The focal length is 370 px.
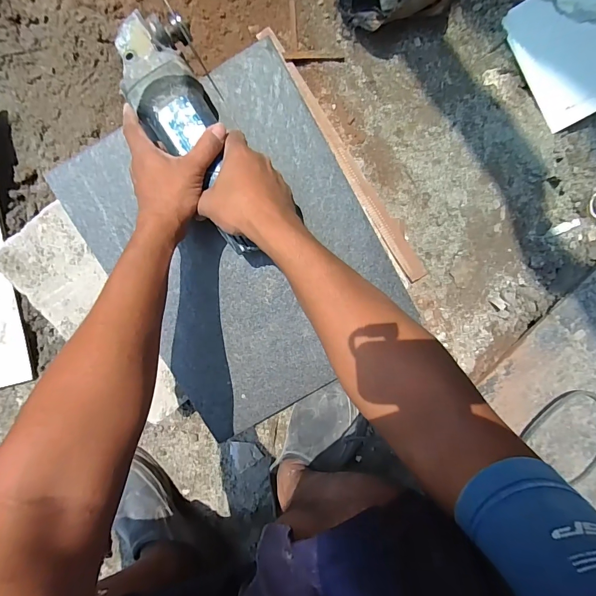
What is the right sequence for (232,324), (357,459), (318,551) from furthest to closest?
(357,459) > (232,324) > (318,551)

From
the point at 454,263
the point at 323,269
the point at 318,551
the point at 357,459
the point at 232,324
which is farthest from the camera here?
the point at 357,459

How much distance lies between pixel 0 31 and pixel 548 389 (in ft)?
3.03

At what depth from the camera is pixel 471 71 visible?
1.630 ft

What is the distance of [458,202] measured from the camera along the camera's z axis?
0.51m

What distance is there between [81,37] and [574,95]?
2.189 ft

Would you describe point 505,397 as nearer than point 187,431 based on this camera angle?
Yes

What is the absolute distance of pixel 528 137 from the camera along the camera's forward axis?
48.5cm

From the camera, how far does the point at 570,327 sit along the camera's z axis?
525mm

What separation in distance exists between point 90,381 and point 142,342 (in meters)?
0.05

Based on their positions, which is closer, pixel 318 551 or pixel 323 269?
pixel 318 551

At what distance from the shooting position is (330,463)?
0.53m

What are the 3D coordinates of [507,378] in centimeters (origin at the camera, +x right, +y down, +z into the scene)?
(30.1, 11.6, 52.8)

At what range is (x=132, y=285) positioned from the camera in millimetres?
313

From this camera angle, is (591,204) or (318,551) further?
(591,204)

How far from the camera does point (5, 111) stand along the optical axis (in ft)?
1.71

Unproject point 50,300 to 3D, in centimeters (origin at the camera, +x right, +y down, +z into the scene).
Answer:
(-31.9, 0.3, 47.3)

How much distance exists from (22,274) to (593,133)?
0.79 meters

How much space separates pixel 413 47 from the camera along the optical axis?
19.77 inches

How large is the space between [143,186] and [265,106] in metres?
0.18

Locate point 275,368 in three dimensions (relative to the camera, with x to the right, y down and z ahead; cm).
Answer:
(-2.9, 9.1, 47.4)

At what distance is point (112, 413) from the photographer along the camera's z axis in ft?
0.88

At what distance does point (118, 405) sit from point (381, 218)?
403 mm
